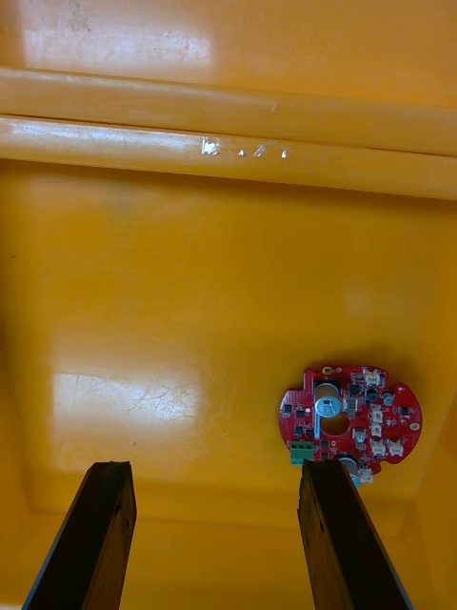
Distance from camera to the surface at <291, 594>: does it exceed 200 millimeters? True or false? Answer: true
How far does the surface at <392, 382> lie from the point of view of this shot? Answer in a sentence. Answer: From the lens, the surface at <392, 382> is about 248 millimeters away.
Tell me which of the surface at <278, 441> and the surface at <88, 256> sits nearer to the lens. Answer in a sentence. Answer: The nearer to the camera, of the surface at <278, 441> and the surface at <88, 256>, is the surface at <88, 256>.
